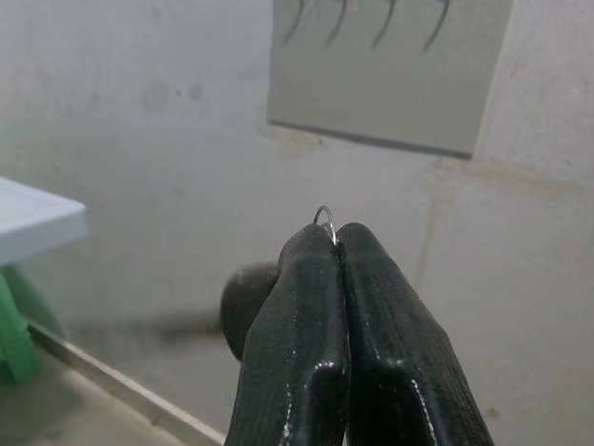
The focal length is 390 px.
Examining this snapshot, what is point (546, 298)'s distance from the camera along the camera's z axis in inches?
18.42

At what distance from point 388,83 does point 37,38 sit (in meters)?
0.781

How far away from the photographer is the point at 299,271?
72 mm

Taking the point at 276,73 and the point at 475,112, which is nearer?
the point at 475,112

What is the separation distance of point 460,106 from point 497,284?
22.8cm

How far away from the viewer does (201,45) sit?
607mm

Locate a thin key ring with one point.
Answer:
(324, 215)

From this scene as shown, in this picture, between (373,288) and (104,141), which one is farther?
(104,141)

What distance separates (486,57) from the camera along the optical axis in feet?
1.376

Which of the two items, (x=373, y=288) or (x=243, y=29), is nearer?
(x=373, y=288)

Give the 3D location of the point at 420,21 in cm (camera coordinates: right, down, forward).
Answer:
(14.0, -22.9, 43.7)

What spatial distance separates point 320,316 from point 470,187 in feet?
1.511

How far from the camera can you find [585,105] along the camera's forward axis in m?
0.394

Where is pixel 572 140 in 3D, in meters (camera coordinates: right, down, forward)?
(0.292, -0.088, 0.408)

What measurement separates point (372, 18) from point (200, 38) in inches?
11.17

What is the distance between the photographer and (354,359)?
6.2 centimetres

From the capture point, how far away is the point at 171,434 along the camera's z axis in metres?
0.981

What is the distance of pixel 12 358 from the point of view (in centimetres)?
107.7
